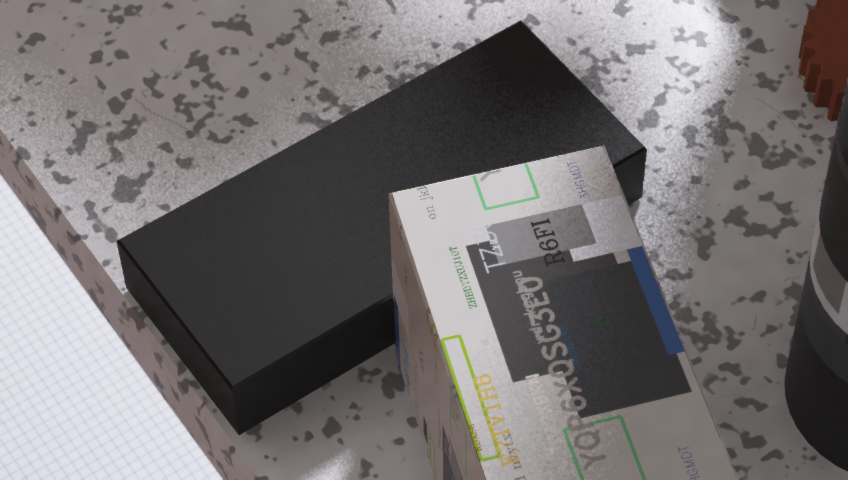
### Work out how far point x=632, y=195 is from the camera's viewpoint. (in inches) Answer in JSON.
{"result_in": 26.8}

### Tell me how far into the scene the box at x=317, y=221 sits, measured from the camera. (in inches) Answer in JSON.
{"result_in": 25.7}

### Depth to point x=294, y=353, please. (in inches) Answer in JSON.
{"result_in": 24.7}

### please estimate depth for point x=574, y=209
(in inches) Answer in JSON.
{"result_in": 23.1}

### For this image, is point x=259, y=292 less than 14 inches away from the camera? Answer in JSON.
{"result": false}

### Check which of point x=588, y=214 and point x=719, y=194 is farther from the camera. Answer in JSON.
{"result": "point x=719, y=194"}

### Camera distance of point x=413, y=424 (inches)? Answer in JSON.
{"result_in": 25.2}

